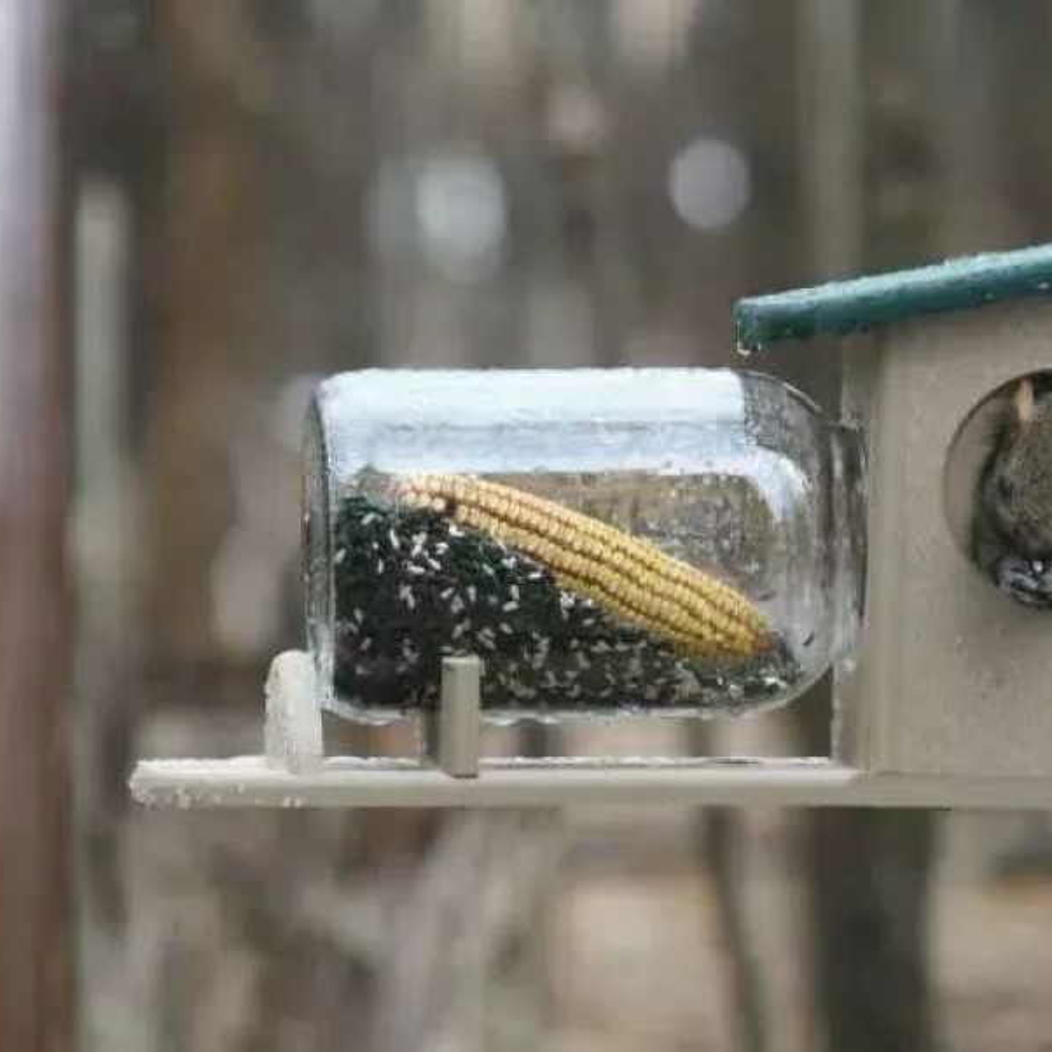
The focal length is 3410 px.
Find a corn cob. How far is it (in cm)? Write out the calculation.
Position in the image: (600, 563)
Opposite edges: (397, 479), (768, 643)
Apparent size = sqrt((768 - 397)^2 + (643 - 479)^2) = 406 px
Real size ≈ 18.0 cm
Distance = focal length * real size / apparent size = 3410 * 18.0 / 406 = 151.2 cm
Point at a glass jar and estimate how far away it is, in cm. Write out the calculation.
Position in the image: (575, 537)
Opposite edges: (303, 532), (858, 542)
Apparent size = sqrt((858 - 303)^2 + (542 - 532)^2) = 555 px
Real size ≈ 25.0 cm
Distance = focal length * real size / apparent size = 3410 * 25.0 / 555 = 153.6 cm
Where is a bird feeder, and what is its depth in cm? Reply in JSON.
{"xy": [813, 549], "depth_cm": 156.2}
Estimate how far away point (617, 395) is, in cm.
157.6
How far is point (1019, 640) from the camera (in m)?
1.54
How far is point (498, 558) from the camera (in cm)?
150.7
